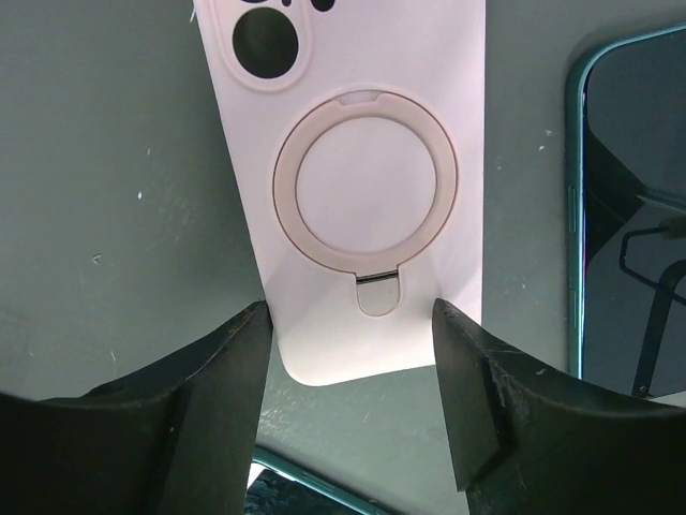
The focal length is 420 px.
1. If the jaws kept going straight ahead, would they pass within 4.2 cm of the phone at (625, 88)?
No.
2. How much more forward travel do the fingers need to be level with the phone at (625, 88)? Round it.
Roughly 4 cm.
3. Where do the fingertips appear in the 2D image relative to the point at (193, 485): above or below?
Above.
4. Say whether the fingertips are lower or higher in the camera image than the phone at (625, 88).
Lower.
